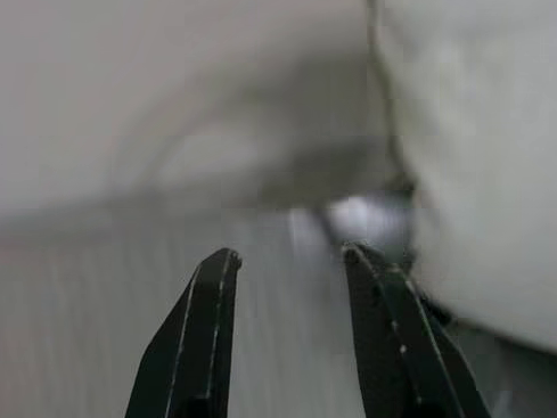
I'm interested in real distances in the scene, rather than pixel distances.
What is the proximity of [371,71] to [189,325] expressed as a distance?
0.14 m

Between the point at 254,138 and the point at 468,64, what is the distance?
0.09m

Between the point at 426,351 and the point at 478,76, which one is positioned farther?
the point at 478,76

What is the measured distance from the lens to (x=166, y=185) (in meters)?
0.21

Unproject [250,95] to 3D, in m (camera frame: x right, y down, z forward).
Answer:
(-0.012, -0.049, 0.195)

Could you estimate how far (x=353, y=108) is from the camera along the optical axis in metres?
0.19

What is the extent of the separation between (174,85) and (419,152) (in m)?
0.11

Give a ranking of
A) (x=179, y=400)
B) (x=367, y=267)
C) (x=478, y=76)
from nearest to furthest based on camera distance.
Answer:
(x=179, y=400) < (x=367, y=267) < (x=478, y=76)

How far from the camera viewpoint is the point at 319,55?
18.8cm

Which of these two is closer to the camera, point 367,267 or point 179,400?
point 179,400

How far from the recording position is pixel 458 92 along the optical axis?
0.555ft

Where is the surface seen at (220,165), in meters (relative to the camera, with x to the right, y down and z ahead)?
(-0.026, -0.019, 0.202)

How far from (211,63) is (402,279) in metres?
0.14

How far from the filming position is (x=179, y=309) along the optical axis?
83mm

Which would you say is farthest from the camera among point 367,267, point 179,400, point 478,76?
point 478,76

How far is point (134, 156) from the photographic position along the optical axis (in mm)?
206

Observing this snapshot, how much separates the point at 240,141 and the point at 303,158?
2.8 centimetres

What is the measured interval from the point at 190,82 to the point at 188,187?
4.6 cm

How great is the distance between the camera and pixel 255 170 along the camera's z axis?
0.20 meters

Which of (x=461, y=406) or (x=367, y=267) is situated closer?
(x=461, y=406)

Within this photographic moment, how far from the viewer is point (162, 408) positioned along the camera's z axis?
0.213ft

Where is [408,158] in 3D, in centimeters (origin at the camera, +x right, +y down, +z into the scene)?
(5.3, -2.1, 19.2)

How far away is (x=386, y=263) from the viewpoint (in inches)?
3.78
